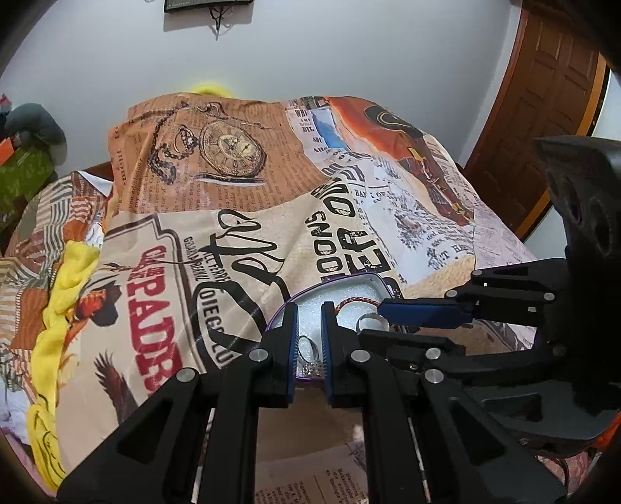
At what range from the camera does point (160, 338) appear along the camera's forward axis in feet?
0.451

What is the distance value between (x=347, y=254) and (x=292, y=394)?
0.534 feet

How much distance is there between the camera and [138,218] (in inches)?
10.59

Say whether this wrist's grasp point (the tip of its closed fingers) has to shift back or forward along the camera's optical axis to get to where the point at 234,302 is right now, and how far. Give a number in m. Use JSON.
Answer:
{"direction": "forward", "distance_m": 0.043}

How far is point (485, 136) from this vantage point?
1413mm

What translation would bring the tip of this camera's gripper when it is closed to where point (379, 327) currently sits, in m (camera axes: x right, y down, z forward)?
(0.049, 0.021, 0.028)

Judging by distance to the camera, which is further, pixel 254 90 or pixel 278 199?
pixel 254 90

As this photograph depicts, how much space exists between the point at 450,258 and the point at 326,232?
0.128 m

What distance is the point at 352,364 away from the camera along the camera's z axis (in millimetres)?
75

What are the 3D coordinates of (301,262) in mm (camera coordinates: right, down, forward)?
(-8, 10, 201)

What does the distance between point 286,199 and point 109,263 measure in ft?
0.895

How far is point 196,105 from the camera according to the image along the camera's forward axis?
0.365 metres

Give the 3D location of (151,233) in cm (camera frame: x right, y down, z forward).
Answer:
(-21.9, -2.2, 27.5)

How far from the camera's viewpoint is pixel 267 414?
0.437ft

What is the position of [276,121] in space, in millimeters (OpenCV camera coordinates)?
(-82, -305, 507)

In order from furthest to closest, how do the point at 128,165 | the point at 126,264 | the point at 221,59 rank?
the point at 221,59
the point at 128,165
the point at 126,264

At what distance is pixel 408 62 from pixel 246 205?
141.5cm

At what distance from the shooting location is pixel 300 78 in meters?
0.988

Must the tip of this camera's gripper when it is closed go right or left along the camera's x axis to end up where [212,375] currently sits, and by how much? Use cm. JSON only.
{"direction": "left", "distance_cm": 3.4}

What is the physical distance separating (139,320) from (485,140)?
224.9cm

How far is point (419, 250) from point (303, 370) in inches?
6.72

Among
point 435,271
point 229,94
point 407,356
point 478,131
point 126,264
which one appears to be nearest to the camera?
point 407,356

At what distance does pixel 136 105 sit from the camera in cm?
35.8

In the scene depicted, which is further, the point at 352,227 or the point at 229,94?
the point at 229,94

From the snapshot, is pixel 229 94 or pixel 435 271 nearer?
pixel 435 271

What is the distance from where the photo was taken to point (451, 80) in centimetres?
112.3

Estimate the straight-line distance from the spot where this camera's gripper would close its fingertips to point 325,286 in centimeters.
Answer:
4.0
